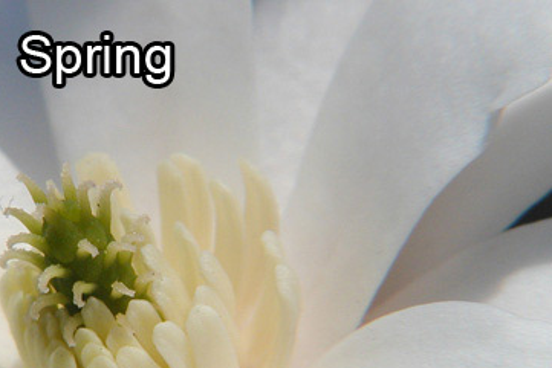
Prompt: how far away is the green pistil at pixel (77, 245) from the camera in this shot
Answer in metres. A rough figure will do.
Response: 0.07 metres

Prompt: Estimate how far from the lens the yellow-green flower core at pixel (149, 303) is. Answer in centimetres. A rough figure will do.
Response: 7 centimetres

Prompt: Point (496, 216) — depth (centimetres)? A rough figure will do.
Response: 7 centimetres

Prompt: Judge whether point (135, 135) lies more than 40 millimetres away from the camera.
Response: Yep

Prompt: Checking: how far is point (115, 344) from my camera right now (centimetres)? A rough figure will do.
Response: 7 centimetres

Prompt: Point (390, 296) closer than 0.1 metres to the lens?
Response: Yep

